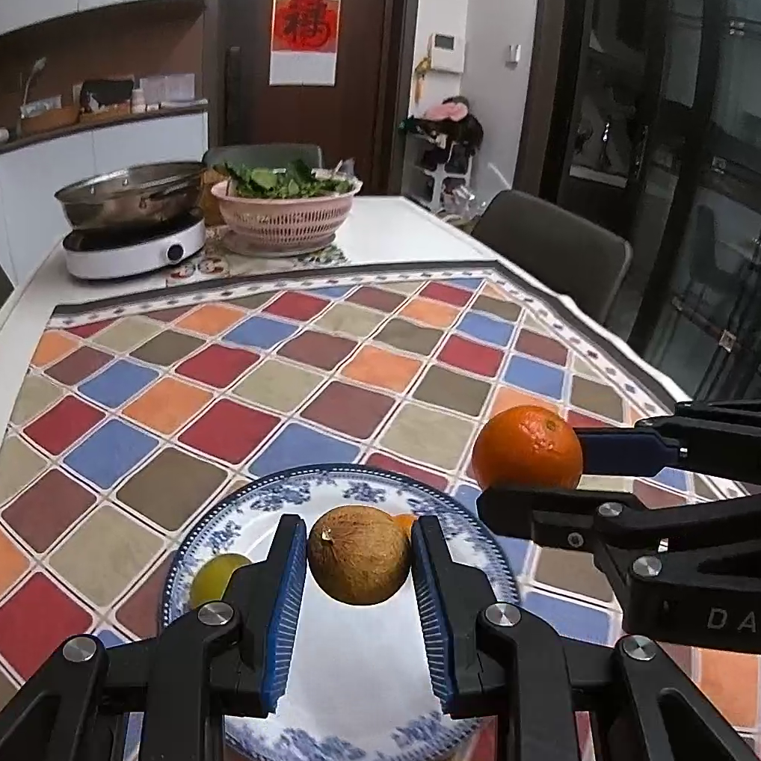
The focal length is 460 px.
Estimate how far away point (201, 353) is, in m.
0.471
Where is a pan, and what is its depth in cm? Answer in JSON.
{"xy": [136, 214], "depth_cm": 57.1}
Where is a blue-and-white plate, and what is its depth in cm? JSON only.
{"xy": [356, 750], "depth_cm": 18.7}
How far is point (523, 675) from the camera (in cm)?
6.1
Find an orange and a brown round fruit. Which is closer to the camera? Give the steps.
Orange: at (526, 447), depth ~ 14.1 cm
Brown round fruit: at (358, 557), depth ~ 10.7 cm
Comparison: 10.7 < 14.1
Closer: brown round fruit
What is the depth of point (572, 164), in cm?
179.4
